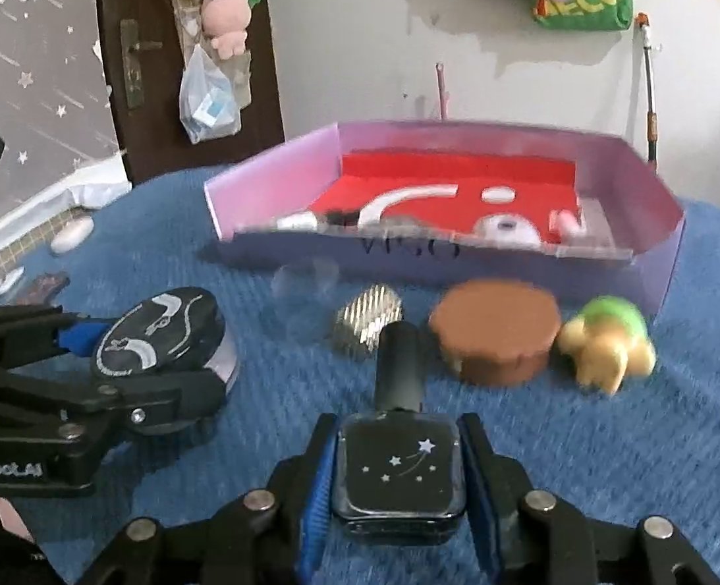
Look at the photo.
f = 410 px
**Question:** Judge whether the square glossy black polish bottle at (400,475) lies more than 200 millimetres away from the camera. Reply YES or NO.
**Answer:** NO

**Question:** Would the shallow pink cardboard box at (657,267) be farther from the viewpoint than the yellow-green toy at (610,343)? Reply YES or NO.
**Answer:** YES

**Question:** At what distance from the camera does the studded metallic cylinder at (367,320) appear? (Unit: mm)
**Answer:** 193 millimetres

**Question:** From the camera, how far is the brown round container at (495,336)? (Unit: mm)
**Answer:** 166 millimetres

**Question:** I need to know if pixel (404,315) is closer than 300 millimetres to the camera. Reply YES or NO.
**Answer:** YES

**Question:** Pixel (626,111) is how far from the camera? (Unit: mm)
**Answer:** 1038 millimetres

